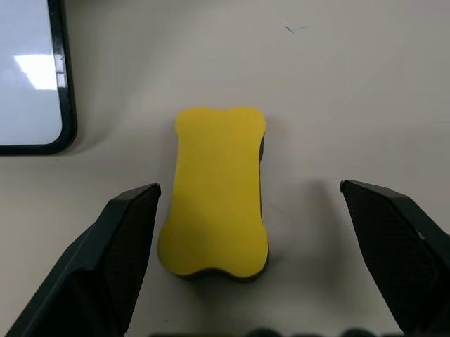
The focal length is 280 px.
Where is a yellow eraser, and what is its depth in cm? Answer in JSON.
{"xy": [217, 189], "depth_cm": 9.9}
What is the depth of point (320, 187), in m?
0.113
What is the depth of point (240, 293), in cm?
10.1
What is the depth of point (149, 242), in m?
0.083
